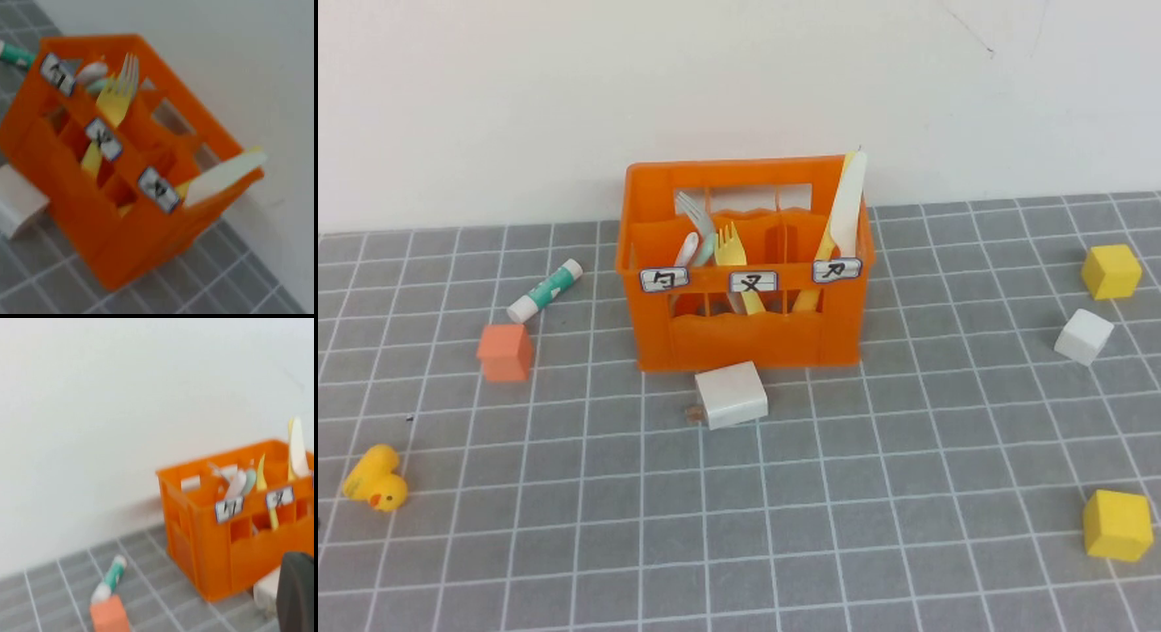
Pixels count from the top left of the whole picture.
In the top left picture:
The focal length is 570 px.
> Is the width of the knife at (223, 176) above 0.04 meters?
No
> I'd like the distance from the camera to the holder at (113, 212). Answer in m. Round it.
0.46 meters
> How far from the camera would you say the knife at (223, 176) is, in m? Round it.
0.45 meters
